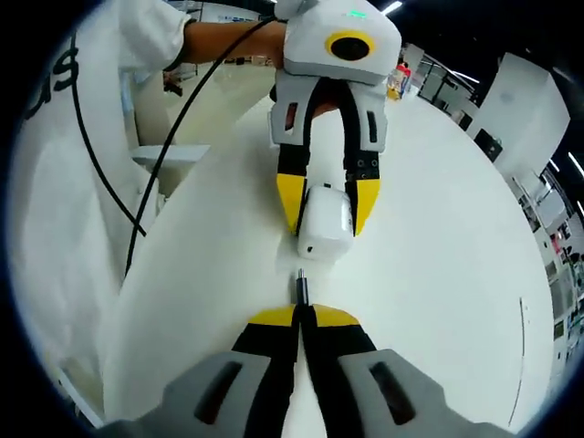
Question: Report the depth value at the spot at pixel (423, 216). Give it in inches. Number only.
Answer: 8.5

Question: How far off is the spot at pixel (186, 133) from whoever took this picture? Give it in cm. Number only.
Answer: 138.0

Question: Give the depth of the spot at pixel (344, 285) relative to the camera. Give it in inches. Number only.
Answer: 5.8

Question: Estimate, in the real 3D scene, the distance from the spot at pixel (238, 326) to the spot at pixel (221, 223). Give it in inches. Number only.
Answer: 3.4

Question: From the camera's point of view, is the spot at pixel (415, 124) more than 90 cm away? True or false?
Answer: False

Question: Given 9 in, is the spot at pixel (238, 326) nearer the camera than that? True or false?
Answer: True

